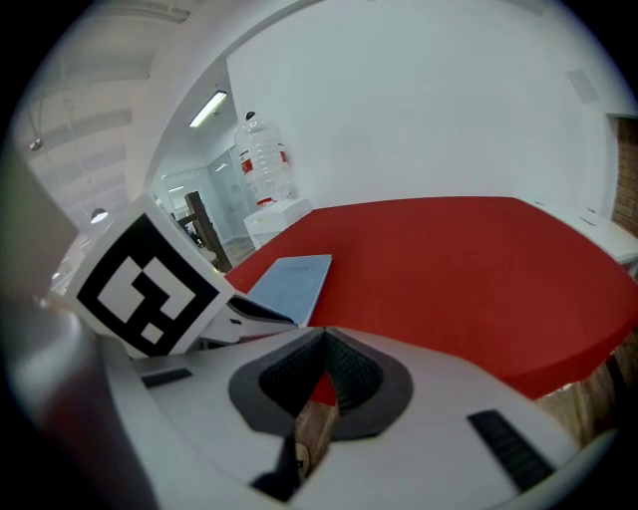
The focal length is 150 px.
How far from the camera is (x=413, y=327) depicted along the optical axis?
15.6cm

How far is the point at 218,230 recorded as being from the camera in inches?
162.24

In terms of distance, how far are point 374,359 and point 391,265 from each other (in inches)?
9.44

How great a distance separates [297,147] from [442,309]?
941mm

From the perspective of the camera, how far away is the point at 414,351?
0.200 ft

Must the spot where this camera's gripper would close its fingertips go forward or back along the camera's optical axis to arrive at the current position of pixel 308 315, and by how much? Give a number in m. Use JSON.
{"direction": "forward", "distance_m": 0.096}

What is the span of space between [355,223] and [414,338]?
1.409 ft

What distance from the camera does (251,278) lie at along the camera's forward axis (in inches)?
13.83

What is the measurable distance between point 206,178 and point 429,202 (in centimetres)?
533.4

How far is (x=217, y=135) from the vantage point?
2830mm

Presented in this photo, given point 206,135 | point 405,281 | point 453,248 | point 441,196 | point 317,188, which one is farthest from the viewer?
point 206,135

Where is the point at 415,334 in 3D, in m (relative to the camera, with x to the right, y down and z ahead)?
(0.110, 0.094, 0.147)

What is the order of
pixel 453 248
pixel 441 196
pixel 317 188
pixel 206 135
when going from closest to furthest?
1. pixel 453 248
2. pixel 441 196
3. pixel 317 188
4. pixel 206 135

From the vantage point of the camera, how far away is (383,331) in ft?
0.539

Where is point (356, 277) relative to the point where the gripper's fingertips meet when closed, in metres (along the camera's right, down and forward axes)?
(0.071, -0.010, 0.161)

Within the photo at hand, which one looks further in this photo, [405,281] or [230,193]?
[230,193]

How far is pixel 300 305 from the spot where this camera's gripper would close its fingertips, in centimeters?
12.1

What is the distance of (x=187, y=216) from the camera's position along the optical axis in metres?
1.442

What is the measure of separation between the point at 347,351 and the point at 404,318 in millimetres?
135

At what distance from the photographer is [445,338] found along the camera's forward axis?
0.129 meters

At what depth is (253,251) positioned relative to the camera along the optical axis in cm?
291.9

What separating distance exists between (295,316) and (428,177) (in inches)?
32.41

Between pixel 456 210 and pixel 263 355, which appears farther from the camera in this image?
pixel 456 210

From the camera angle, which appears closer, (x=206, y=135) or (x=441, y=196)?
(x=441, y=196)

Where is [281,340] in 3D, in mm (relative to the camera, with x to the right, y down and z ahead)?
(-23, 50, 78)

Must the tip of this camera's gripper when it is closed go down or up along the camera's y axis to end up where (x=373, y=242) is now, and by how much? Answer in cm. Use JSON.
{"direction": "up", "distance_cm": 8.2}

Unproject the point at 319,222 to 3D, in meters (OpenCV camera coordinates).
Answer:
(-0.008, -0.135, 0.634)
